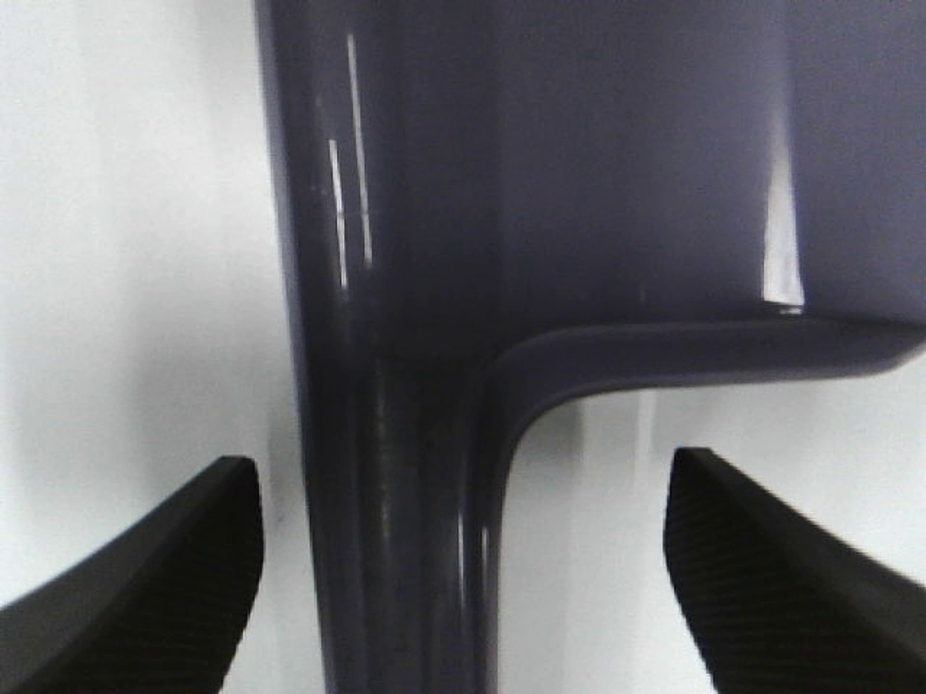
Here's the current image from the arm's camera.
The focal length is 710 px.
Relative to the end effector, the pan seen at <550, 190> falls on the right.
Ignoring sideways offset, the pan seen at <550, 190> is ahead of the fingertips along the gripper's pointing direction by 1.9 cm.
